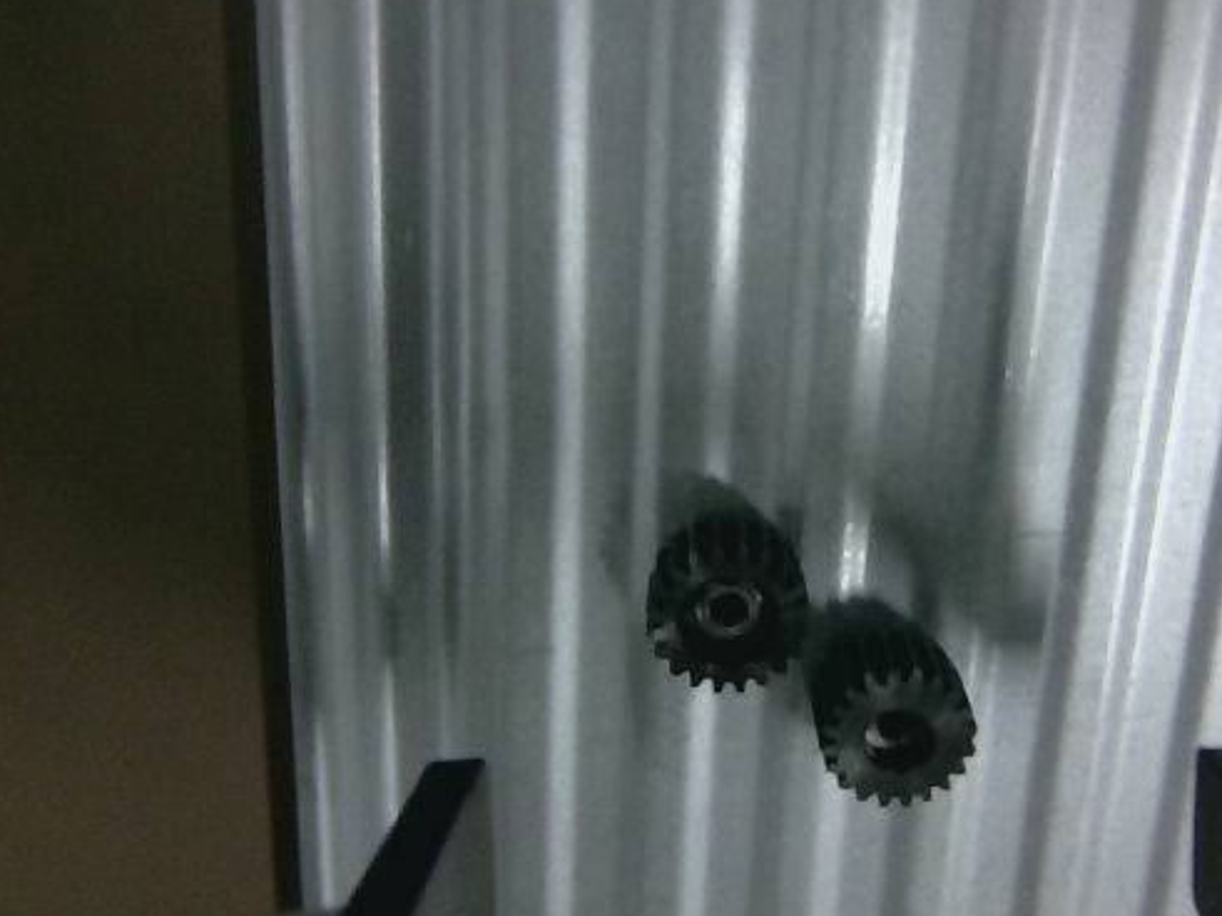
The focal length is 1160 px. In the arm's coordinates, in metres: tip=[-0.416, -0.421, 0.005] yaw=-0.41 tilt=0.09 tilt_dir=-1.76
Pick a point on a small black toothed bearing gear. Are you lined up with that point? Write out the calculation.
Small black toothed bearing gear: pixel (725, 606)
Spot straight below the gripper: (834, 780)
Gap right in the picture ≈ -0.015 m
Gap up in the picture ≈ 0.026 m
Picture right, in the arm's axes = (cos(yaw), sin(yaw)) = (cos(-0.41), sin(-0.41)) = (0.917, -0.399)
Picture up, in the arm's axes = (-sin(yaw), cos(yaw)) = (0.399, 0.917)
Move = gap right × picture right + gap up × picture up = -0.015 × (0.917, -0.399) + 0.026 × (0.399, 0.917) = (-0.003, 0.030) m
Goal = tip + move = (-0.416, -0.421) + (-0.003, 0.030) = (-0.419, -0.391) m
Distance to move = √((-0.003)² + 0.030²) = 0.030 m
Lined up (within 0.02 m)? 0.030 ≥ 0.02, so no
